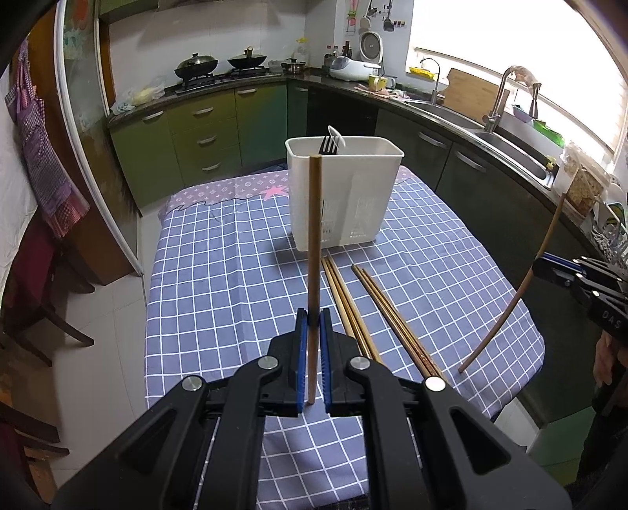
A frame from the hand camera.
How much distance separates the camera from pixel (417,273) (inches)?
roughly 13.7 inches
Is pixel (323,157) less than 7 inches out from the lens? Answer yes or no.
no
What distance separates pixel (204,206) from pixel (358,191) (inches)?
roughly 12.1 inches
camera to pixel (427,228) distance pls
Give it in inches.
roughly 16.6 inches
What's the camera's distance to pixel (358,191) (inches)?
roughly 11.7 inches
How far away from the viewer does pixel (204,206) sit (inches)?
roughly 17.3 inches
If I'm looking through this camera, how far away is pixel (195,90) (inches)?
roughly 45.6 inches
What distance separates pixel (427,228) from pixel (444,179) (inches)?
roughly 22.3 inches
